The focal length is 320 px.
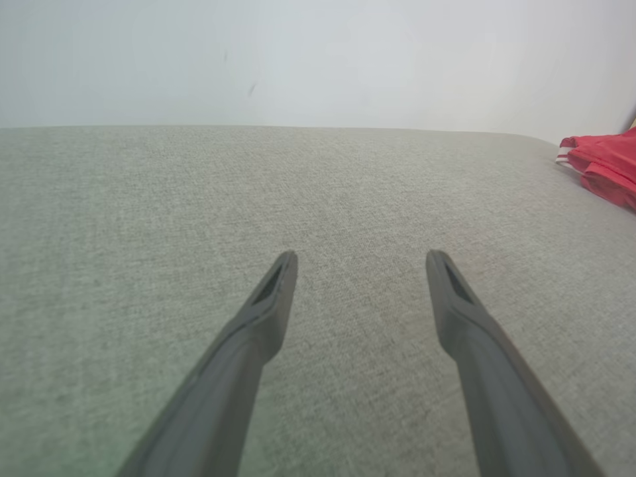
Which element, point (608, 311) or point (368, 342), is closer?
point (368, 342)

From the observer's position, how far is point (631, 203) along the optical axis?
0.861ft

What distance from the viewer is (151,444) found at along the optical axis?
0.054 m

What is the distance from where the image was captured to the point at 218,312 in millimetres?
111

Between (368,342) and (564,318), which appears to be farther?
(564,318)

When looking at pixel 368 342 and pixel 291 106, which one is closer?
pixel 368 342

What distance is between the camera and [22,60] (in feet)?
1.121

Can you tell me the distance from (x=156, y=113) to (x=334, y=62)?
0.832 feet

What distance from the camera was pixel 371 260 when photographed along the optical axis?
0.475 feet

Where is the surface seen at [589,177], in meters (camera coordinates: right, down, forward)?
(0.272, -0.062, 0.286)

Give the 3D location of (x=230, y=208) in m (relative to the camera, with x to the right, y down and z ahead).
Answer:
(-0.042, -0.015, 0.163)

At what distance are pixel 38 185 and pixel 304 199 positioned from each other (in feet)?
0.408

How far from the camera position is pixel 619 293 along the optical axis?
154 mm

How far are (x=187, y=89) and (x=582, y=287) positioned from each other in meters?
0.456

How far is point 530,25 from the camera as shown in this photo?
0.585 meters

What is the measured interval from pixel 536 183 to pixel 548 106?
2.205 feet

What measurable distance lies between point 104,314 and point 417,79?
0.595m

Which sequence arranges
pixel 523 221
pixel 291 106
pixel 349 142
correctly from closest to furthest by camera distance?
pixel 523 221 → pixel 349 142 → pixel 291 106

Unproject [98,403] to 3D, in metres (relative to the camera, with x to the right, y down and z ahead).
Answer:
(-0.055, 0.042, 0.084)

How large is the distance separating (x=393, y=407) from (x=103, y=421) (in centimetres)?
7.6

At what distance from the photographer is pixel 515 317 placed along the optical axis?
128mm

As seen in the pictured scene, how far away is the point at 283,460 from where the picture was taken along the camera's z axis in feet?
0.257

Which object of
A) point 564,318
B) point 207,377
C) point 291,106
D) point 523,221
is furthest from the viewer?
point 291,106
